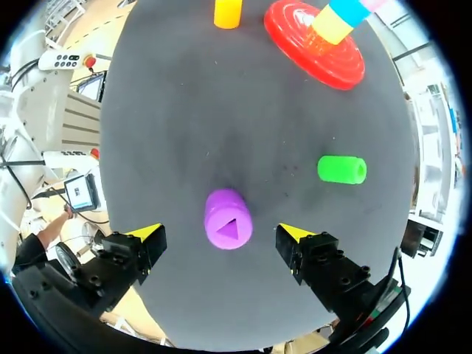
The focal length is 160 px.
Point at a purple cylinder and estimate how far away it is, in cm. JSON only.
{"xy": [228, 221], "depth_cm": 9.2}
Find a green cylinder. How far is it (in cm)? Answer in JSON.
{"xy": [348, 169], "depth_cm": 10.5}
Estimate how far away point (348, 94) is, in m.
0.15
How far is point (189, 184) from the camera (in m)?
0.14
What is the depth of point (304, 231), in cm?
8.3
